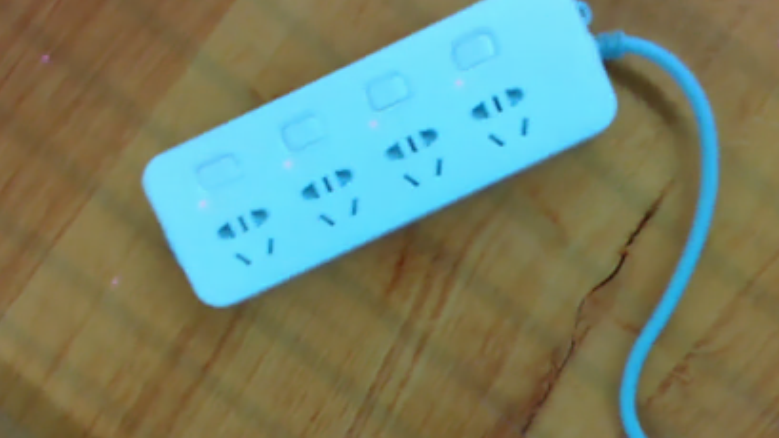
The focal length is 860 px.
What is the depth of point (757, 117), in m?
0.411
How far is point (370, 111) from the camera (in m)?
0.385
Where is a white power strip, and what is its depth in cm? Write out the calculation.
Position in the image: (381, 149)
Edges: (169, 244), (601, 38)
Apparent size = √((601 − 169)² + (244 − 38)²) = 479 px
Physical size ≈ 21.4 cm
Distance = focal length × physical size / apparent size = 860 × 21.4 / 479 = 38.4 cm
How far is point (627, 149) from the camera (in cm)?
41.3
